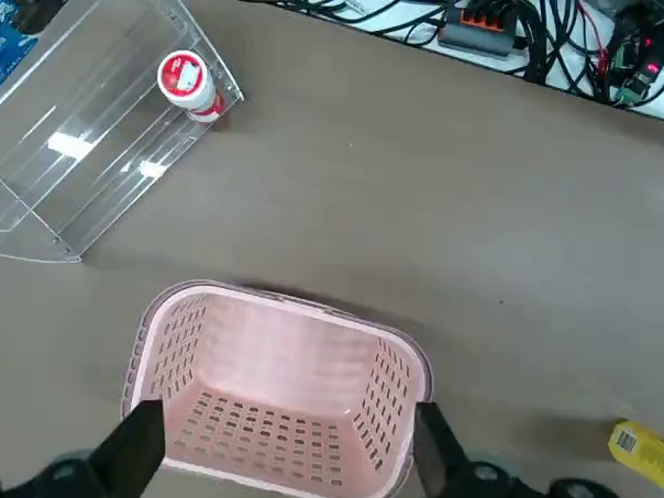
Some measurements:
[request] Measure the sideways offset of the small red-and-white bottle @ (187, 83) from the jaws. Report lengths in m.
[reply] Left 0.132 m.
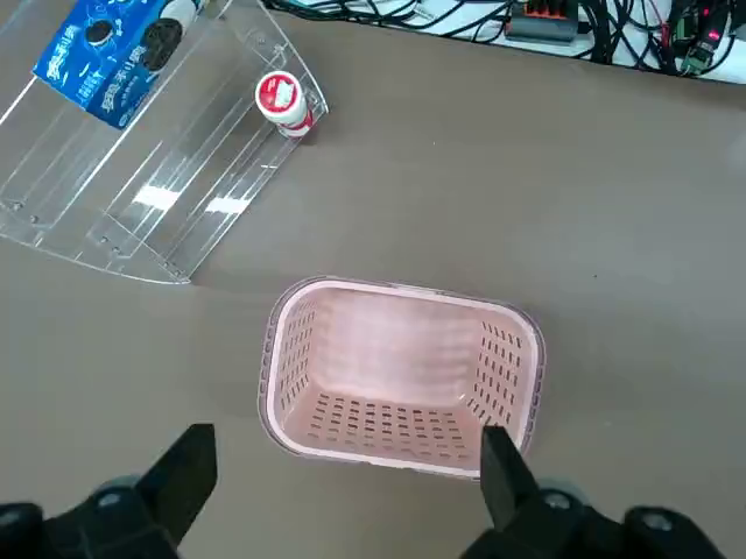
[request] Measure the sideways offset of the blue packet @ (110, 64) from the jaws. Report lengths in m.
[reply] Left 0.220 m.
